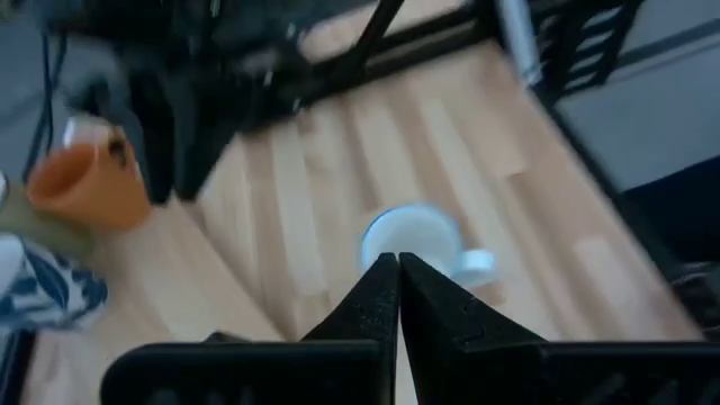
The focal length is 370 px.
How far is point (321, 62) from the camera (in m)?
0.544
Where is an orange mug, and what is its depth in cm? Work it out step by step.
Location: (86, 187)
Edges: (72, 145), (97, 227)
Apparent size = sqrt((97 - 72)^2 + (227 - 145)^2) = 86 px
Physical size ≈ 9.2 cm
Distance from the camera = focal length * physical size / apparent size = 370 * 9.2 / 86 = 39.6 cm
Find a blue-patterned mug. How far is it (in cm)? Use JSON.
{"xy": [53, 294], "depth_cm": 35.5}
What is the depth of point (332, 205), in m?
0.447
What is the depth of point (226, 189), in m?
0.498
